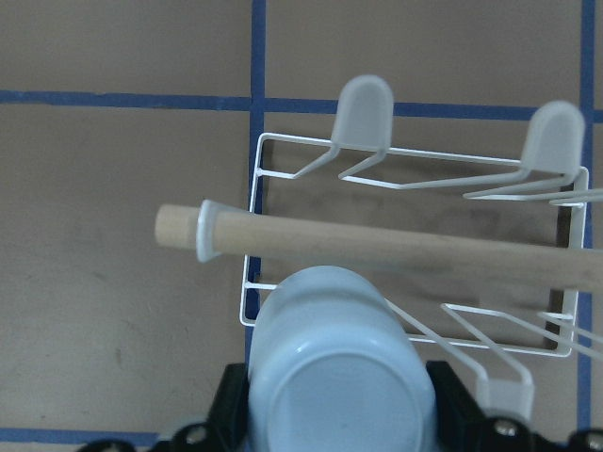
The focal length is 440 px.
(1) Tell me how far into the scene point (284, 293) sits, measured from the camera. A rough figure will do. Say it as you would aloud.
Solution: Eighteen centimetres
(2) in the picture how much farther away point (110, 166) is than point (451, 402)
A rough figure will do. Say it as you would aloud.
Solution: Nineteen centimetres
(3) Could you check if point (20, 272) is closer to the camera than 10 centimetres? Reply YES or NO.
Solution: NO
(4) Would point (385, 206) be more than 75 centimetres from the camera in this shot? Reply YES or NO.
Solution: NO
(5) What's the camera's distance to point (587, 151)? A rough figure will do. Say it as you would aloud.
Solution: Thirty-one centimetres
